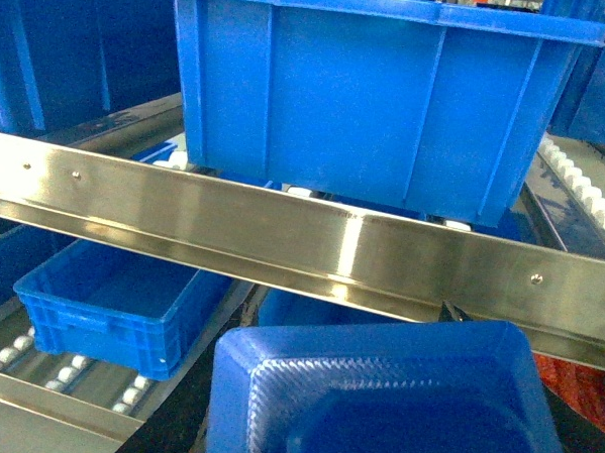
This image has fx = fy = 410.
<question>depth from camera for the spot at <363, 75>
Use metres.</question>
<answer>about 0.322 m</answer>
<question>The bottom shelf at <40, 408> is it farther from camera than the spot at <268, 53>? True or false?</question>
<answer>true</answer>
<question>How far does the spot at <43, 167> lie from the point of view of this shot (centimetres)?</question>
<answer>about 37.3 cm</answer>
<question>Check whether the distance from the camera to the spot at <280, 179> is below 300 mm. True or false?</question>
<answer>false</answer>
